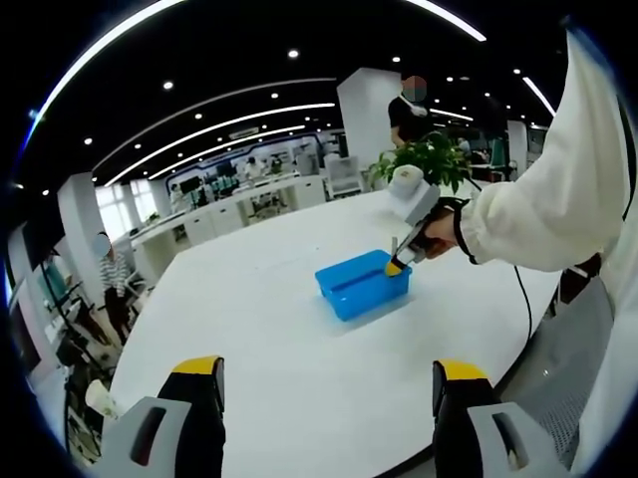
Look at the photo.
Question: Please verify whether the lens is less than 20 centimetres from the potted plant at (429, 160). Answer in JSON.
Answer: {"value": false}

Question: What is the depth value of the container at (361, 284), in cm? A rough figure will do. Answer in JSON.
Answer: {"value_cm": 46}

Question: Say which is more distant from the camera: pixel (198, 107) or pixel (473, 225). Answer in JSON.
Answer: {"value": "pixel (198, 107)"}

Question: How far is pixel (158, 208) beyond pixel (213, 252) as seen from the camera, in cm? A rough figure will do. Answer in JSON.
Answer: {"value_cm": 353}

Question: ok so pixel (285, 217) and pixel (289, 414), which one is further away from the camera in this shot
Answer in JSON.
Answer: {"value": "pixel (285, 217)"}

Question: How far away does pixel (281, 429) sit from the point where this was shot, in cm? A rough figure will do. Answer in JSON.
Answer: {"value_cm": 20}

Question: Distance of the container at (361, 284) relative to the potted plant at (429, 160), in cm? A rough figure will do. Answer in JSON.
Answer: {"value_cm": 49}

